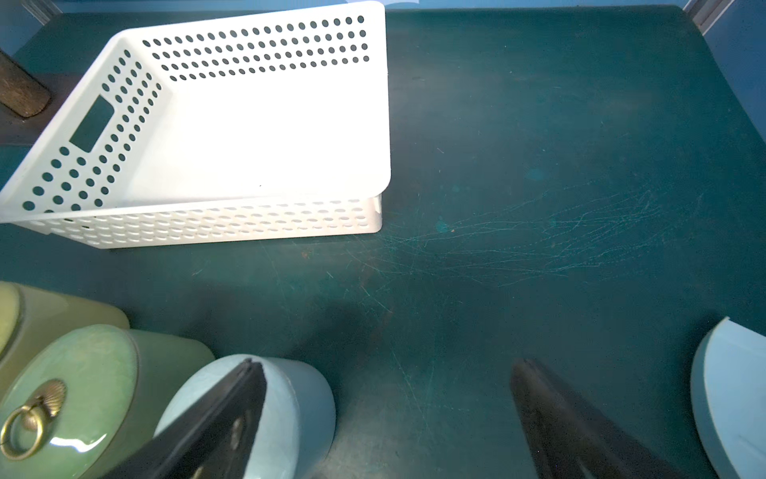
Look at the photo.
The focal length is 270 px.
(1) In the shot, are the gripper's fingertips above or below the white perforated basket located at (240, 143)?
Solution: below
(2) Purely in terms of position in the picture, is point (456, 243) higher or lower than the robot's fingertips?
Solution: higher
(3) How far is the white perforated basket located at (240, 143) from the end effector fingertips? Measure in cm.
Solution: 35.5 cm
